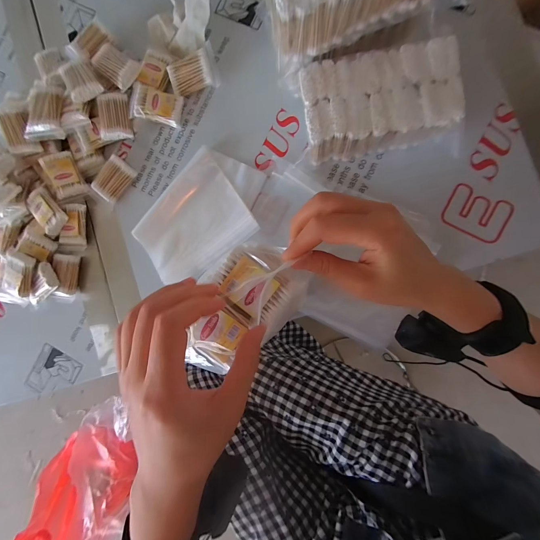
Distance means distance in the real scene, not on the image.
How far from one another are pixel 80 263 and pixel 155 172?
22.5cm

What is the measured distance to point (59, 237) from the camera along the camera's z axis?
0.47 m

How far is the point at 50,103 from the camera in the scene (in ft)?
1.45

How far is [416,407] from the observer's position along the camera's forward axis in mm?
359

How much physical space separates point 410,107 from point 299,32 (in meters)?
0.17

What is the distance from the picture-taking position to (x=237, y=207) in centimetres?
43.7

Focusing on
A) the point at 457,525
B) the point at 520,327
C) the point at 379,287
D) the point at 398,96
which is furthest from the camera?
the point at 398,96

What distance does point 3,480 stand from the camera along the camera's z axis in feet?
3.50

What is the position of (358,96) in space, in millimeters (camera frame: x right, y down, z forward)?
(123, -240, 356)

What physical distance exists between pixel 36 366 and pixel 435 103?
2.684 ft

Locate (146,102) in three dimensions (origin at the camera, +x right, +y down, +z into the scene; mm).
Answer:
(-211, -285, 436)

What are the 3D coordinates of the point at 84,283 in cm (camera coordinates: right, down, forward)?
(-35.8, 2.6, 49.2)

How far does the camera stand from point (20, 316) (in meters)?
0.50

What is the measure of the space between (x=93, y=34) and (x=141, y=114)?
6.61 inches

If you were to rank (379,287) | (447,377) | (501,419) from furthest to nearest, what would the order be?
(447,377) → (501,419) → (379,287)

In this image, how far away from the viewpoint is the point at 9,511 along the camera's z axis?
108.3cm

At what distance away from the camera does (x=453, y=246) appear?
40.8cm

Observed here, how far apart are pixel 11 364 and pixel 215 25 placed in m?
0.76

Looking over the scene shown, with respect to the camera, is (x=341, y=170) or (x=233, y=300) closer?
(x=233, y=300)

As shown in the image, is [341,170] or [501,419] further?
[501,419]

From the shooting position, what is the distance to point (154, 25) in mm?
455

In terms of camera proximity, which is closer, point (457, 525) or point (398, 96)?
point (457, 525)

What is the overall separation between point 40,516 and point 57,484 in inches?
3.07
